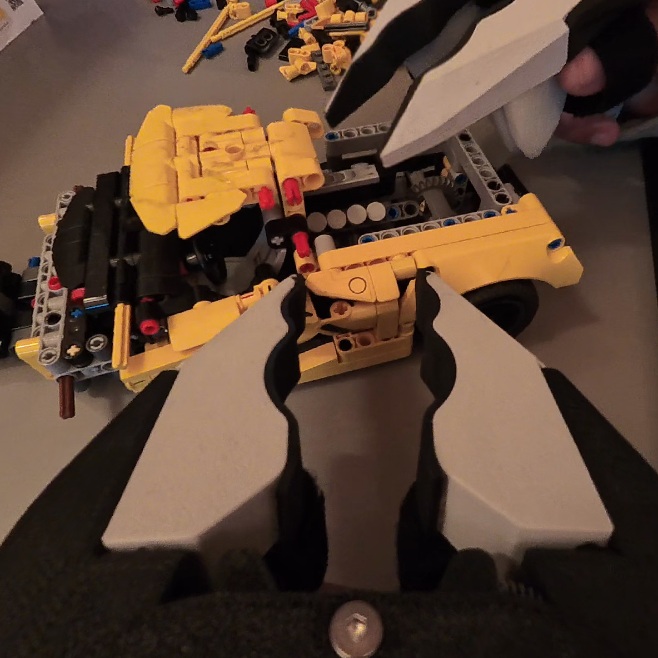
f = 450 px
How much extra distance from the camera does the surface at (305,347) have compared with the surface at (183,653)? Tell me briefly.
It's 12.8 cm deeper.
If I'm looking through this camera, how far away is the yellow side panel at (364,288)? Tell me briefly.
Somewhere near 15.0 cm.
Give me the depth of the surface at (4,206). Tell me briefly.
About 24.8 cm.
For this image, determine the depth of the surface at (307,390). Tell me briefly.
18.7 cm or so.
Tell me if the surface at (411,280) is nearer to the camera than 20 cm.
yep
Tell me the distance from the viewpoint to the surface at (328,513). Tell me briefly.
Looks like 16.3 cm.
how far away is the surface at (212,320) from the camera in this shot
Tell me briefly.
That's 15.8 cm.
